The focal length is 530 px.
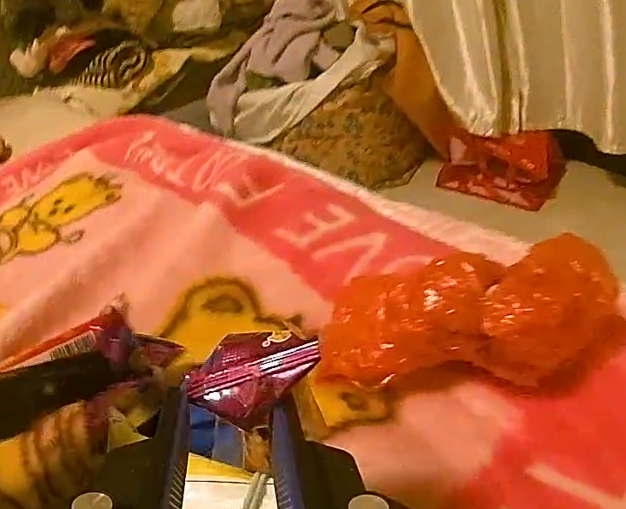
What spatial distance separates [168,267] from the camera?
33.7 centimetres

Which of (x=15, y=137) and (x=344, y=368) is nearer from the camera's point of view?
(x=344, y=368)

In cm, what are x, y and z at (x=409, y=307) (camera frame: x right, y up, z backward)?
(4.5, -2.4, -23.9)

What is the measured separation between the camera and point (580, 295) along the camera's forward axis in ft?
0.688

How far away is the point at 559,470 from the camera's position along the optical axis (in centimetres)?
18.7

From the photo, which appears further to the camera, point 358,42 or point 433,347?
point 358,42

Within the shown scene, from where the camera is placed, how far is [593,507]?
0.168 m

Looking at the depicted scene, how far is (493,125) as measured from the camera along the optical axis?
1320 millimetres

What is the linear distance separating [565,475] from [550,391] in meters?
0.044

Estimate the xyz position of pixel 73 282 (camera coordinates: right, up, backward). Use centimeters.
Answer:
(-17.0, -1.9, -34.5)

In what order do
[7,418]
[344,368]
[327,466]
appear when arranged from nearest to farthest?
[327,466]
[7,418]
[344,368]

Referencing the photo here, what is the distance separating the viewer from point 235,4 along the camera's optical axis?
1590 millimetres

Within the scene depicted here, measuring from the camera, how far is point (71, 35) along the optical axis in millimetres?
1414

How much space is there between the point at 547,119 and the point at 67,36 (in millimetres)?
1446

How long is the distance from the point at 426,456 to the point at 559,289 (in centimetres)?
9.1

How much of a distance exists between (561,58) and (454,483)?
1.305 m

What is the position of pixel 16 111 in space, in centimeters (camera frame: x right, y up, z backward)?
(-88.8, 45.2, -137.3)

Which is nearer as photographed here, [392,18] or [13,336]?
[13,336]

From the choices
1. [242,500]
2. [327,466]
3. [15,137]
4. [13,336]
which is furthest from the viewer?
[15,137]

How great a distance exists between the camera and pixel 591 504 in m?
0.170

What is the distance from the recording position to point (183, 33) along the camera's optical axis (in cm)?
156.1

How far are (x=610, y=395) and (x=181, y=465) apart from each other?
0.658ft

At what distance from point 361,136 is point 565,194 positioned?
58.2 centimetres
